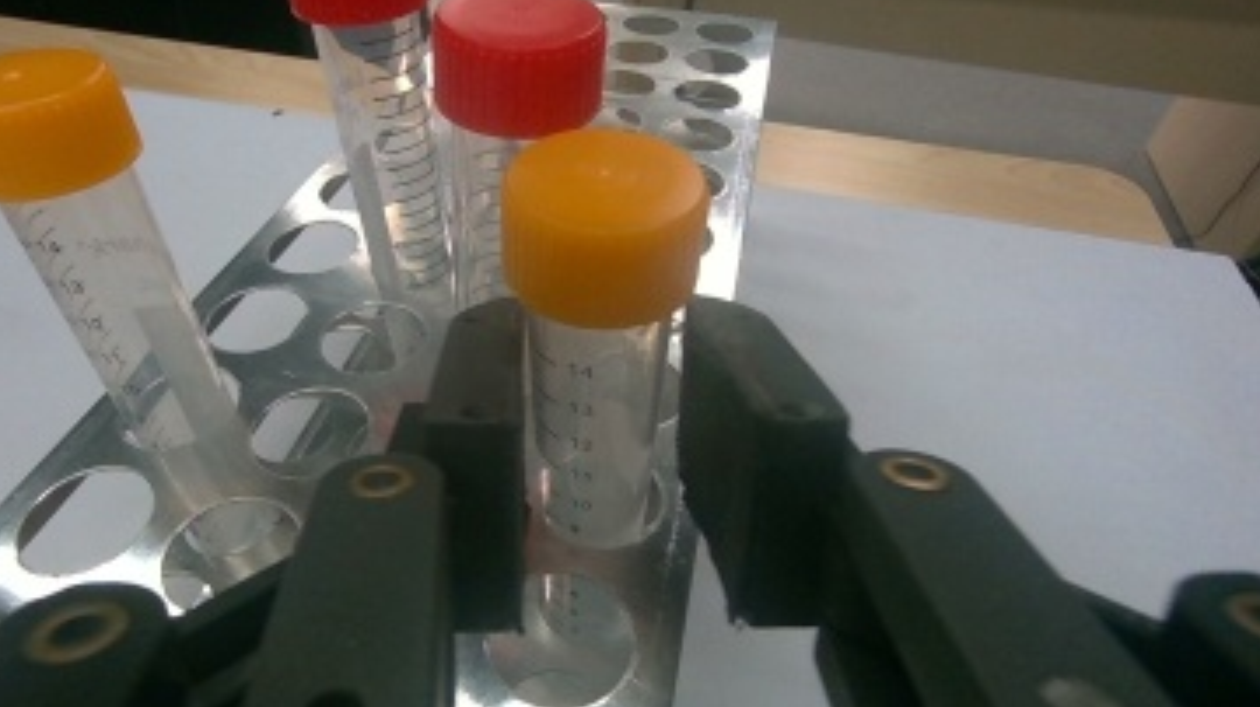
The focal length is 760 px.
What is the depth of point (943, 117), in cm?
193.9
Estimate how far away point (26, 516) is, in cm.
11.1
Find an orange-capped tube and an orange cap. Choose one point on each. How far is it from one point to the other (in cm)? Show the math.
Orange-capped tube: pixel (603, 187), depth ≈ 6.7 cm
Orange cap: pixel (26, 117), depth ≈ 8.5 cm
Offset across the image ≈ 6.5 cm
Depth offset = 8.5 − 6.7 = 1.8 cm
Total distance = √(offset across the image² + depth offset²) = √(6.5² + 1.8²) = 6.7 cm
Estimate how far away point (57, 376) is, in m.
0.233
